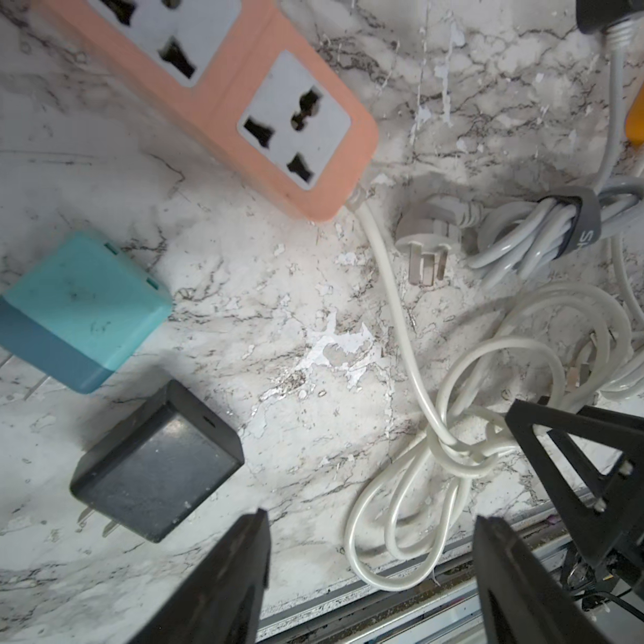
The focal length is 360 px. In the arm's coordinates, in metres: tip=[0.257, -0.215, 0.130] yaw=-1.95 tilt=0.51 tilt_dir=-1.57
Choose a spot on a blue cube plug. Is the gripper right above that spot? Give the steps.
Blue cube plug: pixel (87, 305)
Spot straight below the gripper: (268, 370)
Error right in the picture ≈ -0.067 m
Error up in the picture ≈ 0.047 m
Picture right, in the arm's axes = (cos(yaw), sin(yaw)) = (cos(-1.95), sin(-1.95)) = (-0.370, -0.929)
Picture up, in the arm's axes = (-sin(yaw), cos(yaw)) = (0.929, -0.370)
Move = error right · picture right + error up · picture up = -0.067 · (-0.370, -0.929) + 0.047 · (0.929, -0.370) = (0.068, 0.045) m
Goal = tip + move = (0.257, -0.215) + (0.068, 0.045) = (0.325, -0.170) m
Distance to move = √(0.068² + 0.045²) = 0.082 m
Lined up (within 0.02 m)? 0.082 ≥ 0.02, so no
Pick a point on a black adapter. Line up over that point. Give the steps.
Black adapter: pixel (169, 454)
Spot straight below the gripper: (268, 370)
Error right in the picture ≈ -0.050 m
Error up in the picture ≈ -0.018 m
Picture right, in the arm's axes = (cos(yaw), sin(yaw)) = (cos(-1.95), sin(-1.95)) = (-0.370, -0.929)
Picture up, in the arm's axes = (-sin(yaw), cos(yaw)) = (0.929, -0.370)
Move = error right · picture right + error up · picture up = -0.050 · (-0.370, -0.929) + (-0.018) · (0.929, -0.370) = (0.002, 0.053) m
Goal = tip + move = (0.257, -0.215) + (0.002, 0.053) = (0.259, -0.162) m
Distance to move = √(0.002² + 0.053²) = 0.053 m
Lined up to begin with (within 0.02 m)? 0.053 ≥ 0.02, so no
